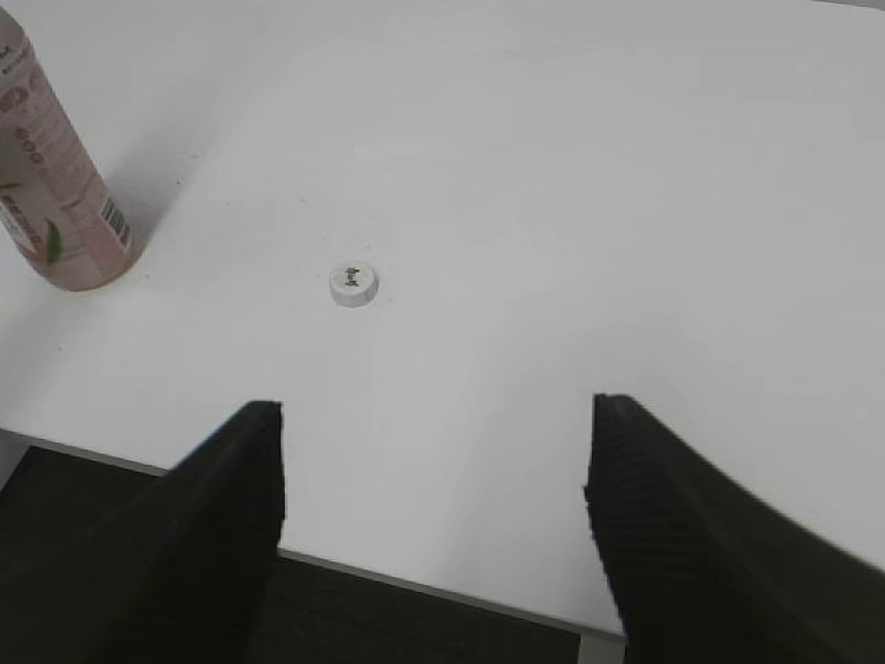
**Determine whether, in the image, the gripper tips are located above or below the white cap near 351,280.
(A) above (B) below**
B

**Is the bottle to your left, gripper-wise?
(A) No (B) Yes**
B

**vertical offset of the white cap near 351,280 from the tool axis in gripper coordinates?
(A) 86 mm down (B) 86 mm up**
A

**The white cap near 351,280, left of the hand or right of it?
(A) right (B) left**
B

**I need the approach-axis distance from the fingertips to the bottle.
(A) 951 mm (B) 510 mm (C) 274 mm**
C

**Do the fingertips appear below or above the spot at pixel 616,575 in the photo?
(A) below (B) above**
B

